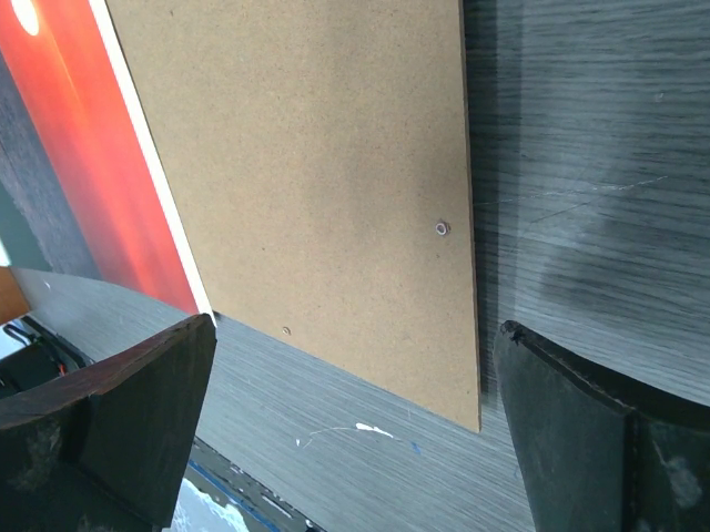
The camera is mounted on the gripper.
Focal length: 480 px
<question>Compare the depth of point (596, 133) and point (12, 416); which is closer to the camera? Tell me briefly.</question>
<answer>Going with point (12, 416).</answer>
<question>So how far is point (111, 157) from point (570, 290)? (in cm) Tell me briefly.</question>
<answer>Looks like 27.6cm.</answer>
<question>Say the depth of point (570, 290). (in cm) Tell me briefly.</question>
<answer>Depth: 15.1cm.</answer>
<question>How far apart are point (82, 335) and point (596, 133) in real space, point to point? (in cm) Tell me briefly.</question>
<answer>Roughly 61.3cm.</answer>
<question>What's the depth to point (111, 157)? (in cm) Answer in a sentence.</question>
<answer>It's 30.0cm away.</answer>
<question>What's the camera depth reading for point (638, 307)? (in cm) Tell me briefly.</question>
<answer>Around 13.9cm.</answer>
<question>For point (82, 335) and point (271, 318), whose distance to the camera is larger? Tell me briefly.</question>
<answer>Farther: point (82, 335)</answer>
